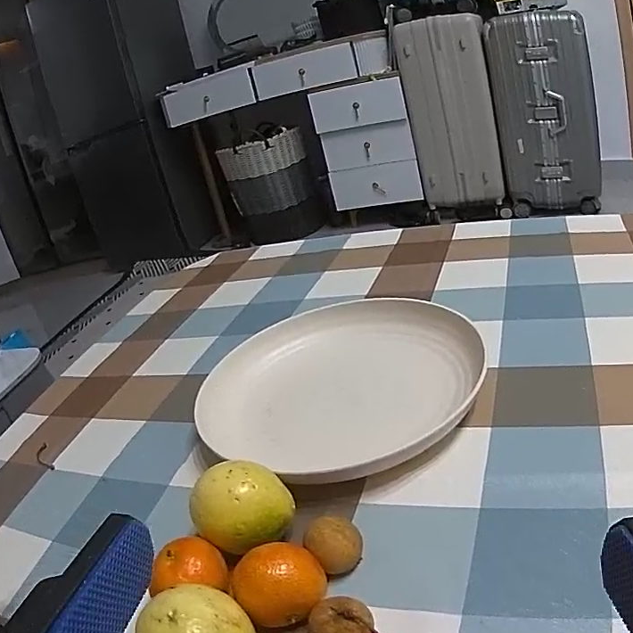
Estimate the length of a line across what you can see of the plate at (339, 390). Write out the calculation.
True size ≈ 19.2 cm
Edge pixels: (199, 434), (484, 350)
Size in pixels = √((484 - 199)² + (434 - 350)²) = 297 px
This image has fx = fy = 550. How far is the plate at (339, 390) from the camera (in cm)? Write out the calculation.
Depth = focal length · true size / size in pixels = 550 · 19.2 / 297 = 35.6 cm
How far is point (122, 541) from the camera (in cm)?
9.8
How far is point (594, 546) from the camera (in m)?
0.234
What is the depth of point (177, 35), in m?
2.060
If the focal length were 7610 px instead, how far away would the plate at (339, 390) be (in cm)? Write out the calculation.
Depth = focal length · true size / size in pixels = 7610 · 19.2 / 297 = 492.0 cm
